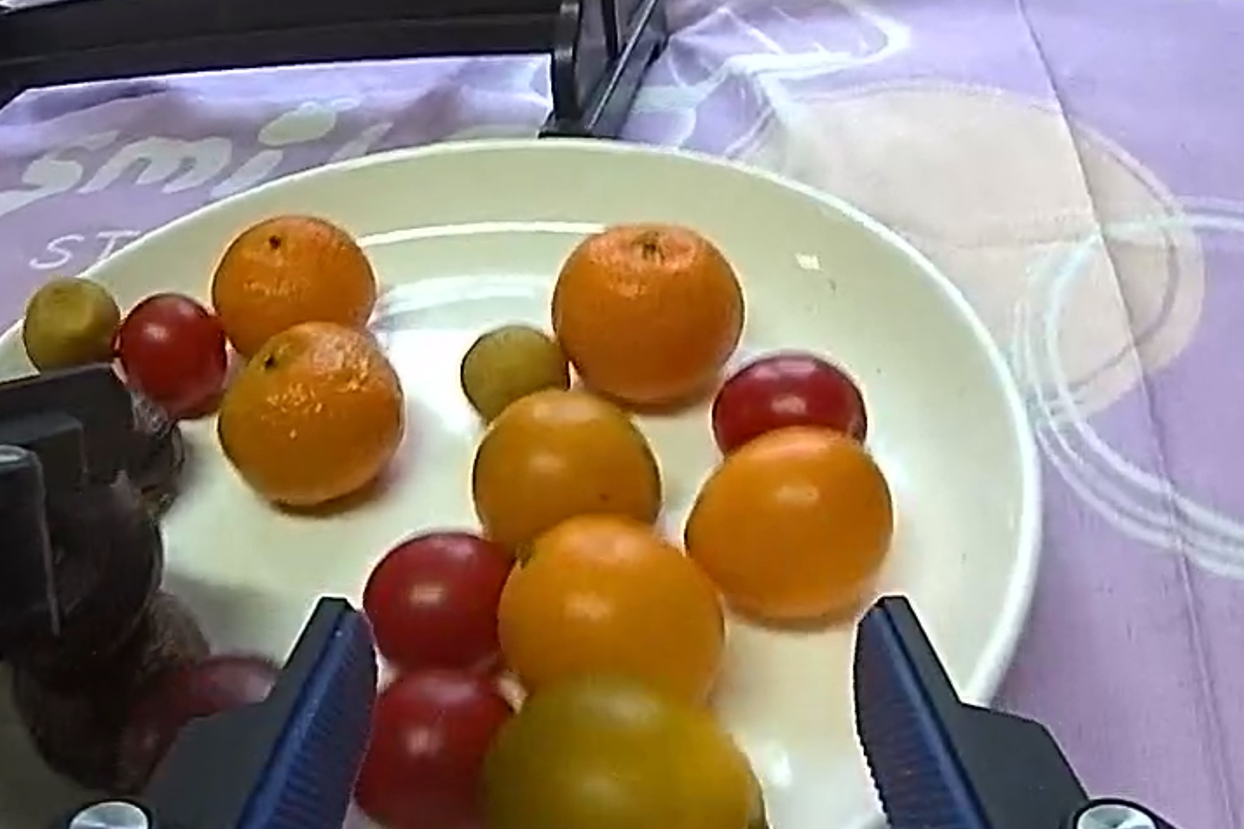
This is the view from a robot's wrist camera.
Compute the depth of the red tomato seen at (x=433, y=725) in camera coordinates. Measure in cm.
roughly 15.9 cm
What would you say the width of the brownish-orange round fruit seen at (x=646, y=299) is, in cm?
roughly 4.4 cm
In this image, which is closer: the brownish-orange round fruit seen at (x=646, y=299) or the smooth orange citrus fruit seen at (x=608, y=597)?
the smooth orange citrus fruit
